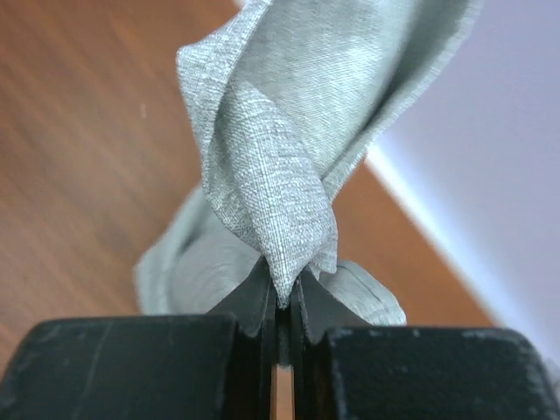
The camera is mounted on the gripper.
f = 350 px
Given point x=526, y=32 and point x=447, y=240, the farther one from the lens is point x=447, y=240.
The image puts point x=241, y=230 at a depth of 12.5 cm.
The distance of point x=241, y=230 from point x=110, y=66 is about 38.7 cm.
